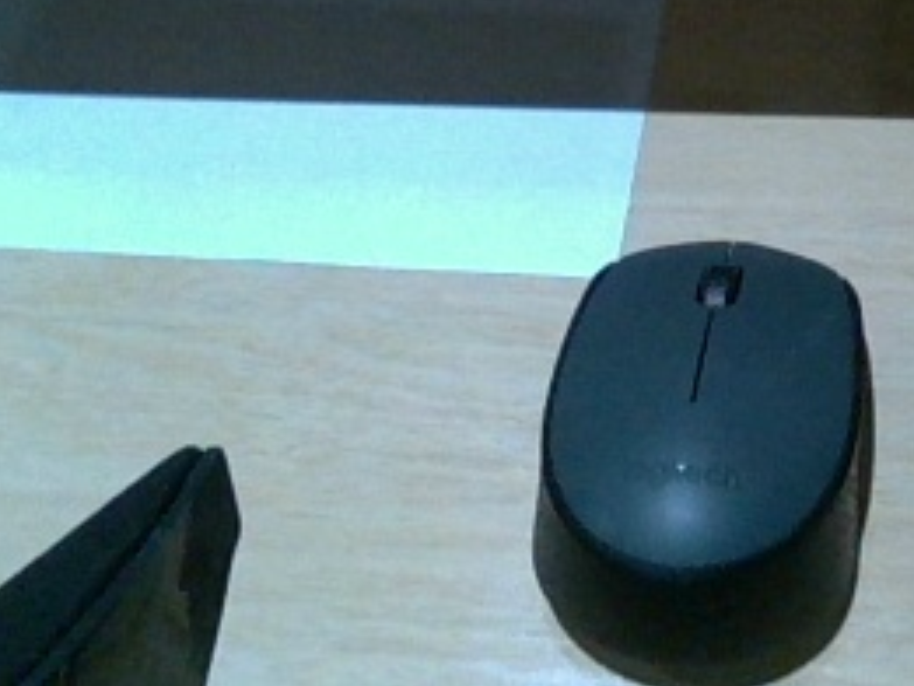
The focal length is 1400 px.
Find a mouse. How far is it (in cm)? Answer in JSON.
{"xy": [709, 414], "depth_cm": 25.5}
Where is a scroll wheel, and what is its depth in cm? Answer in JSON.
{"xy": [716, 285], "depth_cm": 28.2}
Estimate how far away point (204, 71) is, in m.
0.373
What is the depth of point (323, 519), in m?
0.279
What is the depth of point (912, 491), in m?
0.275
